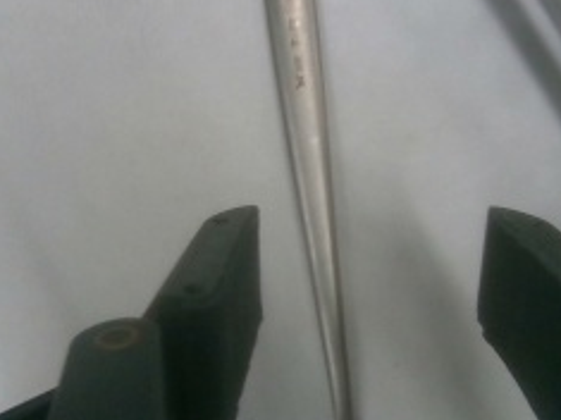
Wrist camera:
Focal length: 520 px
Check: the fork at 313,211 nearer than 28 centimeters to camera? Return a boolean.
True
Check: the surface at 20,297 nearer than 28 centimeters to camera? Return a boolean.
True
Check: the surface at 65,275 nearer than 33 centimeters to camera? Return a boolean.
True
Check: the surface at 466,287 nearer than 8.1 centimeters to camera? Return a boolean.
False
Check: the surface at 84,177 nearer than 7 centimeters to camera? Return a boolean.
False
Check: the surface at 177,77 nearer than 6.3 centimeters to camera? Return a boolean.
False
